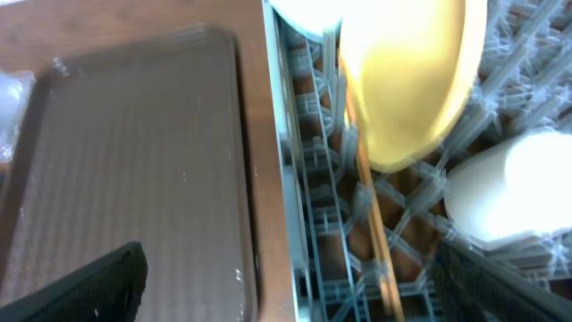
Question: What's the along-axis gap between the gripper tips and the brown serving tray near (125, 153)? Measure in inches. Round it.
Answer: Looks like 10 inches.

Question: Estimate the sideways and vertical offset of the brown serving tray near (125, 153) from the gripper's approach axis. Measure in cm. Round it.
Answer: Move 20 centimeters to the left and 7 centimeters down.

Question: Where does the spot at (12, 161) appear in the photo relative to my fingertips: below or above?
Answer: The spot at (12, 161) appears above the fingertips in the photo.

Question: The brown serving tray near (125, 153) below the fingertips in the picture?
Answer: No.

